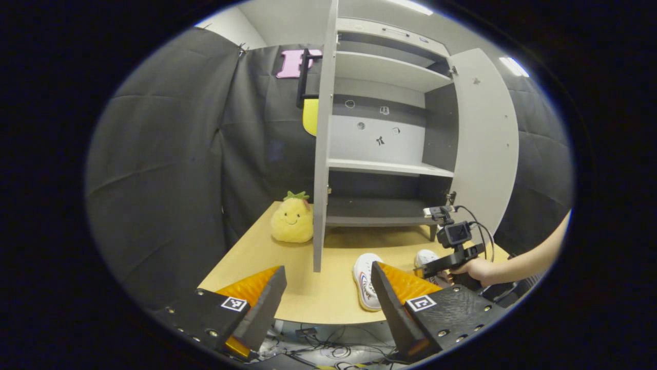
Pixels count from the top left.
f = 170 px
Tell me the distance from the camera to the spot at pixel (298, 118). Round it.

32 inches

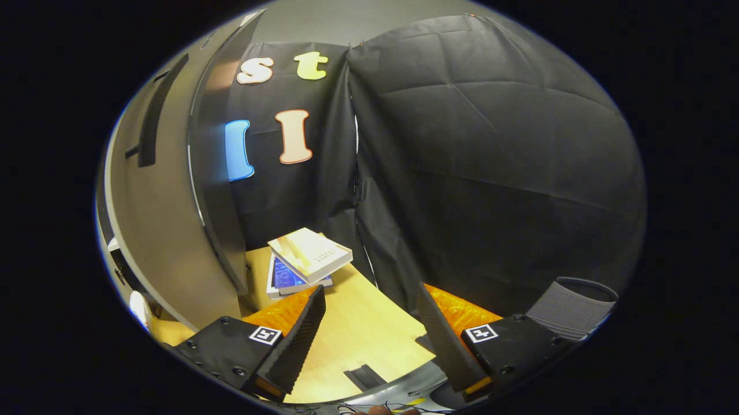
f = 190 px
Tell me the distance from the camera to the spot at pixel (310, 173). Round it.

35 inches

